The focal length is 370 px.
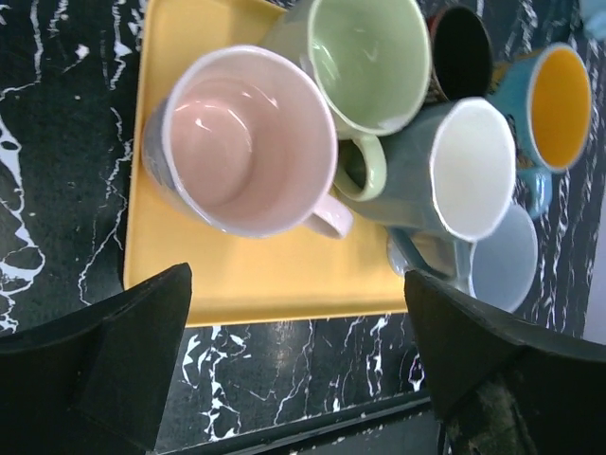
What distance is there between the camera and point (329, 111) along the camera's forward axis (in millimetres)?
188

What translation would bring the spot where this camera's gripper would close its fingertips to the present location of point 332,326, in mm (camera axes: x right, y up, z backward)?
(27, -63, -170)

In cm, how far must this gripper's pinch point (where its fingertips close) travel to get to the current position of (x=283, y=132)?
10.5

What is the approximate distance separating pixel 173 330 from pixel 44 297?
0.138 meters

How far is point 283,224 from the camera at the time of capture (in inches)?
7.27

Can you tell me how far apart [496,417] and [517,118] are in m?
0.222

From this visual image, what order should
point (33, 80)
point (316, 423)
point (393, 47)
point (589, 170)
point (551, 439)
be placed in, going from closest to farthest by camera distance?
point (551, 439), point (33, 80), point (393, 47), point (316, 423), point (589, 170)

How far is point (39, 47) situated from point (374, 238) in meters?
0.267

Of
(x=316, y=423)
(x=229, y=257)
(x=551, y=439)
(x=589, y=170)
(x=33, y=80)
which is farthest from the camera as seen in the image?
(x=589, y=170)

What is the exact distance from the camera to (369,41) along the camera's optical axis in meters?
0.237

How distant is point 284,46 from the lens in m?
0.198

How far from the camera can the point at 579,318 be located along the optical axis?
570mm

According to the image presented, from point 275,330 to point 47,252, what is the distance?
162 mm

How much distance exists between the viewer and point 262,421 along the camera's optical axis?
11.57 inches

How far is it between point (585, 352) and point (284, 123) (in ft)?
0.592

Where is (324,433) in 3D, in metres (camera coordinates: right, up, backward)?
(0.018, -0.182, -0.329)

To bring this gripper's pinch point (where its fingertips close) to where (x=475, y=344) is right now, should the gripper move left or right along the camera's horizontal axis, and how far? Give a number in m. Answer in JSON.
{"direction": "right", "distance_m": 0.043}

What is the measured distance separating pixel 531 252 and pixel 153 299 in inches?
11.50

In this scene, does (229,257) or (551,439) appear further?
(229,257)

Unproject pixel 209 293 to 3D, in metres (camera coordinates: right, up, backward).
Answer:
(-0.066, -0.043, -0.257)

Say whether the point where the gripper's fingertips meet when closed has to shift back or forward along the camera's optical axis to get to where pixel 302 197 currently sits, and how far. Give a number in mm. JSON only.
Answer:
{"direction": "forward", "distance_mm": 48}

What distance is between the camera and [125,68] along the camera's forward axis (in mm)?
219

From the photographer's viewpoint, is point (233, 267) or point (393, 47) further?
point (233, 267)

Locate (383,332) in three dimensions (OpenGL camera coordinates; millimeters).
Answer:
(76, -97, -352)

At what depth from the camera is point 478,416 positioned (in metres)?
0.086

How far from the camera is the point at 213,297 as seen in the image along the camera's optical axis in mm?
259
